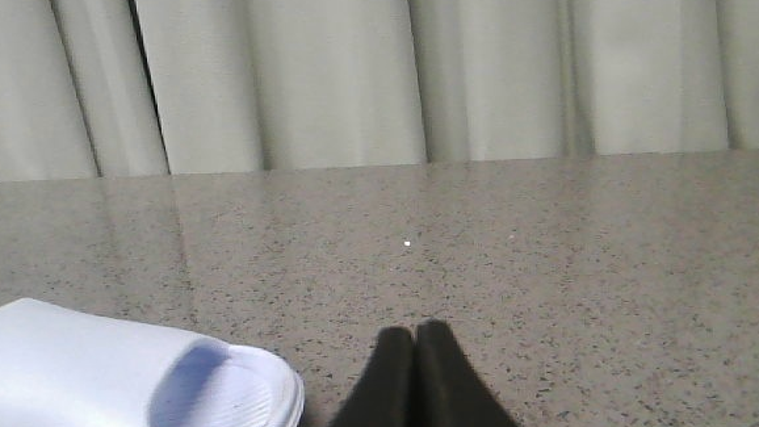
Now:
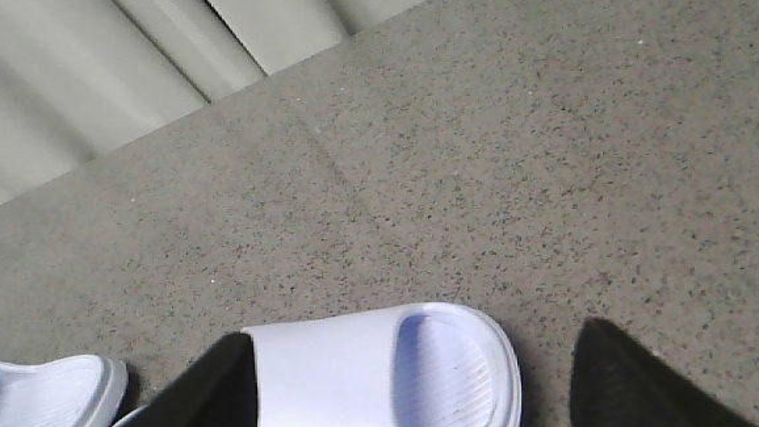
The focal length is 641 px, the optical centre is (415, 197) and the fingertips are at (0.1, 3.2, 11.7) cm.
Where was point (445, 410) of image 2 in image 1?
out of view
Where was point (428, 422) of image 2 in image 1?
out of view
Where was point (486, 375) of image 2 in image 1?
[265, 410]
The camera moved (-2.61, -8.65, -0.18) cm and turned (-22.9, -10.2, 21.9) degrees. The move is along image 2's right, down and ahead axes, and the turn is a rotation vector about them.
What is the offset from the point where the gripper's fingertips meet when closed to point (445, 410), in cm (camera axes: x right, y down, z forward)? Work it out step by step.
Match in image 1: out of view, so can't triangulate
Depth ≈ 27.1 cm
Right of the camera = (x - centre x) · depth / focal length = (445 - 415) · 27.1 / 641 = 1.3 cm
Down from the camera = (y - centre y) · depth / focal length = (410 - 197) · 27.1 / 641 = 9.0 cm
Offset = (right, down, depth) - fingertips = (1.3, 9.0, 27.1) - (0.1, 3.2, 11.7) = (1.2, 5.8, 15.4) cm
Is that point where the fingertips would close? no
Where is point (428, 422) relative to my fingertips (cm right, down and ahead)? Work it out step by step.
Match in image 1: out of view, so can't triangulate
Depth ≈ 26.7 cm
Right of the camera = (x - centre x) · depth / focal length = (428 - 415) · 26.7 / 641 = 0.5 cm
Down from the camera = (y - centre y) · depth / focal length = (422 - 197) · 26.7 / 641 = 9.4 cm
Offset = (right, down, depth) - fingertips = (0.5, 9.4, 26.7) - (0.1, 3.2, 11.7) = (0.4, 6.2, 15.0) cm
Is that point where the fingertips would close? no
